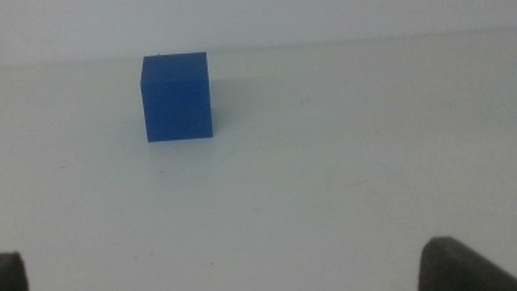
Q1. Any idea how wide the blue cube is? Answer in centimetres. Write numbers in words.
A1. five centimetres

